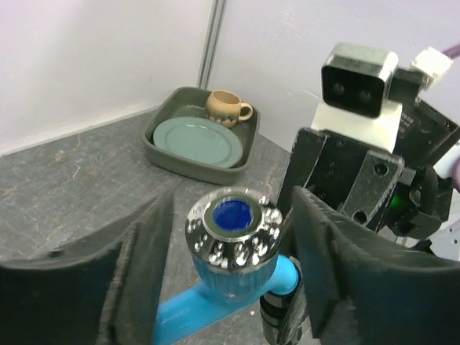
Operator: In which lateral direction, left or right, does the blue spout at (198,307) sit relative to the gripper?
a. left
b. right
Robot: a
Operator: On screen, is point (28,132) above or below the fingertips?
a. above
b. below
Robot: a
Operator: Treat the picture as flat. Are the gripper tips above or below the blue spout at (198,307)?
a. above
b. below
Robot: a
